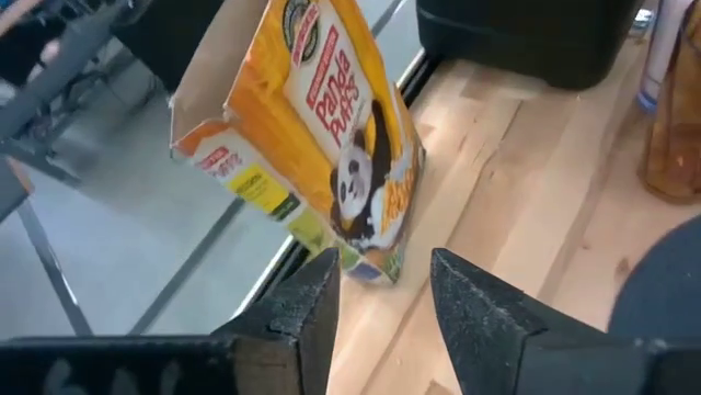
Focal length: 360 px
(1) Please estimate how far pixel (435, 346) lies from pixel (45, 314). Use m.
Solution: About 2.349 m.
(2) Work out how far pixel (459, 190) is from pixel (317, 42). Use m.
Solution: About 0.234 m.
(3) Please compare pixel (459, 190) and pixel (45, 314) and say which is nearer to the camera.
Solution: Pixel (459, 190).
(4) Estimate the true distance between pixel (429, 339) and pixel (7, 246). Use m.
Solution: About 3.082 m.
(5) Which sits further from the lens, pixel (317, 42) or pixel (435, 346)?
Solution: Pixel (435, 346).
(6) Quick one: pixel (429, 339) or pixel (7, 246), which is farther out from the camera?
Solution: Pixel (7, 246).
